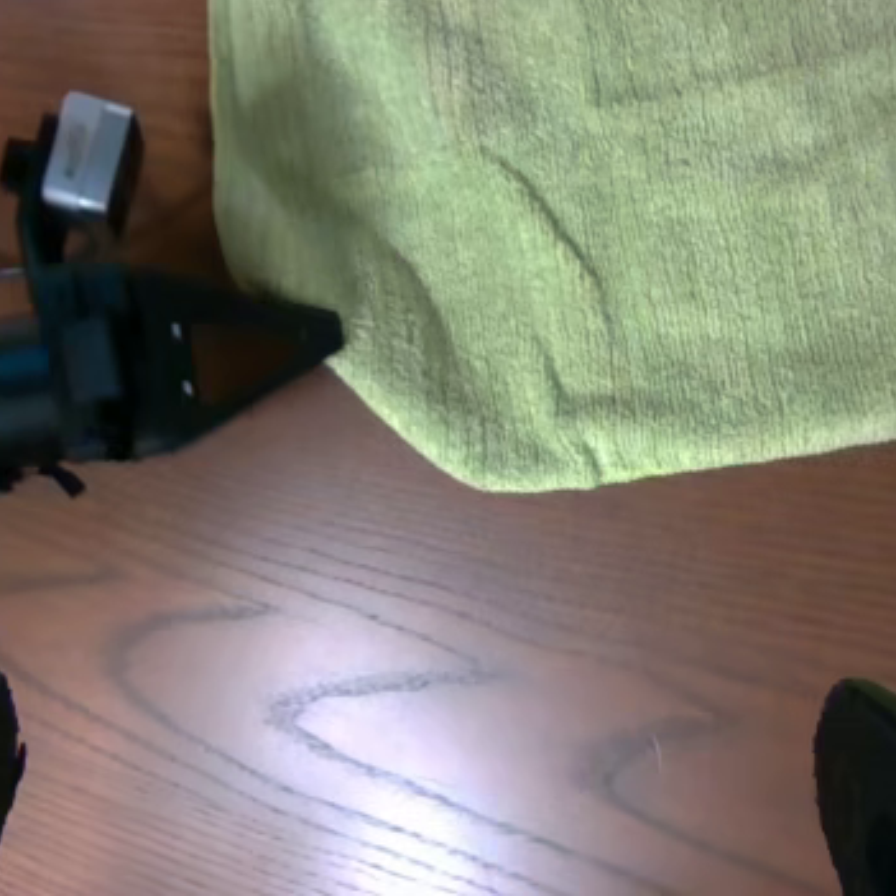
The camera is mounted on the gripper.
Lining the jaws up with the green cloth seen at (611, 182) requires a translation of 7.9 cm right and 2.5 cm up.
The forward distance from the fingertips along the tool axis to the green cloth is 27.2 cm.
